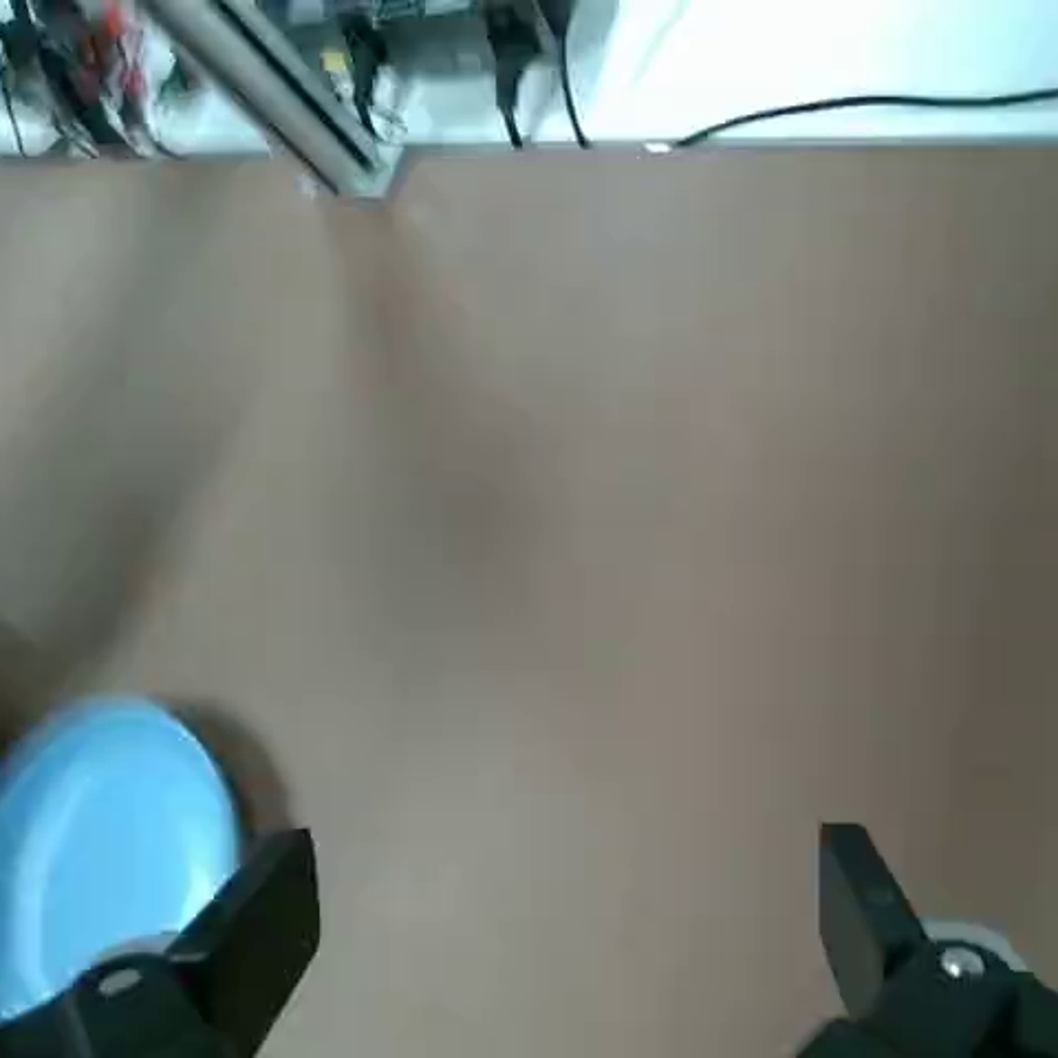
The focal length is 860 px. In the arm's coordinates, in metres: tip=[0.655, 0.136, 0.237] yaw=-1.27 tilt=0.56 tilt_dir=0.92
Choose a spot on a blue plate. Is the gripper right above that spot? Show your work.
Blue plate: at (98, 847)
Where the gripper would land: (791, 825)
Error right in the picture ≈ -0.378 m
Error up in the picture ≈ -0.010 m
Picture right, in the arm's axes = (cos(yaw), sin(yaw)) = (cos(-1.27), sin(-1.27)) = (0.296, -0.955)
Picture up, in the arm's axes = (-sin(yaw), cos(yaw)) = (0.955, 0.296)
Move = error right × picture right + error up × picture up = -0.378 × (0.296, -0.955) + (-0.010) × (0.955, 0.296) = (-0.121, 0.358) m
Target = tip + move = (0.655, 0.136) + (-0.121, 0.358) = (0.534, 0.494) m
Distance to move = √((-0.121)² + 0.358²) = 0.378 m
Lined up (within 0.02 m)? 0.378 ≥ 0.02, so no
